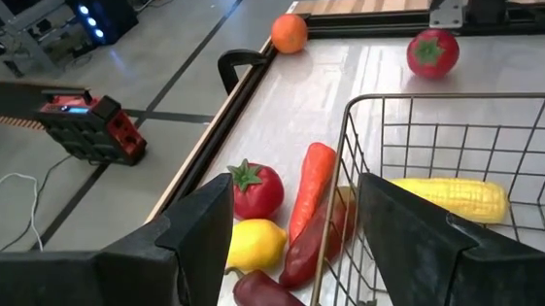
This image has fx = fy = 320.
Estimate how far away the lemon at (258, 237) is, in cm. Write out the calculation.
True span ≈ 4.9 cm
Endpoints: (253, 269), (262, 220)
Span in pixels = sqrt((262 - 253)^2 + (269 - 220)^2) = 50 px
Distance from the camera = focal length * true span / span in pixels = 320 * 4.9 / 50 = 31.4 cm
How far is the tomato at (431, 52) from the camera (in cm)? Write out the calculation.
True span ≈ 6.7 cm
Endpoints: (416, 37), (449, 70)
Span in pixels = sqrt((449 - 416)^2 + (70 - 37)^2) = 47 px
Distance from the camera = focal length * true span / span in pixels = 320 * 6.7 / 47 = 45.6 cm
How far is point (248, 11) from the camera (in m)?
2.957
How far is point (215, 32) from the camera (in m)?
2.793
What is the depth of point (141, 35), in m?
3.122
